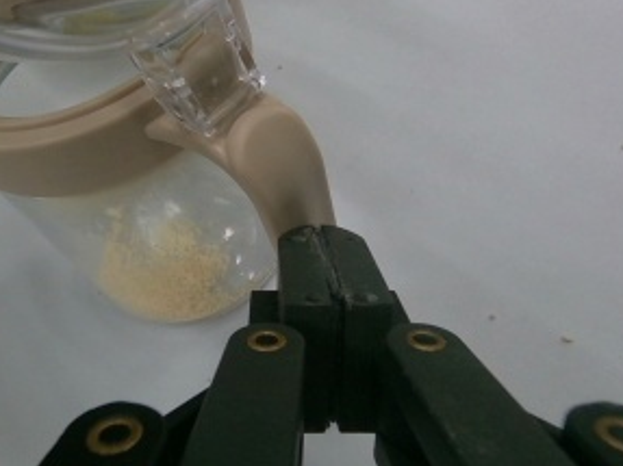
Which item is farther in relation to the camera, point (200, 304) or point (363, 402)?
point (200, 304)

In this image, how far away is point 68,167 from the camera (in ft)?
0.307

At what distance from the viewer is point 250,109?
0.077 m

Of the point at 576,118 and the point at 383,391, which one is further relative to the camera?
the point at 576,118

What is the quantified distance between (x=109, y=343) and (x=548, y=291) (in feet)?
0.482

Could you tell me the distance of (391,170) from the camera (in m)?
0.184

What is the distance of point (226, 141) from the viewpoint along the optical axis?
77mm

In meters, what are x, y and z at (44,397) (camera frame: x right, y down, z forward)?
(-0.093, 0.058, 0.156)

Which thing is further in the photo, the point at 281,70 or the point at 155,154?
the point at 281,70

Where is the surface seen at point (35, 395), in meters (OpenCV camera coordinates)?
(-0.097, 0.057, 0.157)

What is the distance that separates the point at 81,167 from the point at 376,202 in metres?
0.109

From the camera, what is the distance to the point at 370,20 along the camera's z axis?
0.777 feet

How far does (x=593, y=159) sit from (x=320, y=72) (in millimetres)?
118

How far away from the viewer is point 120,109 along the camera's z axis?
0.091 m

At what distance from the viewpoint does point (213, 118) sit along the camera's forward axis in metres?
0.075

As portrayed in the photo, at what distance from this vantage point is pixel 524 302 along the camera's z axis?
14.7 centimetres

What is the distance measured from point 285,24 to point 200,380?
186mm
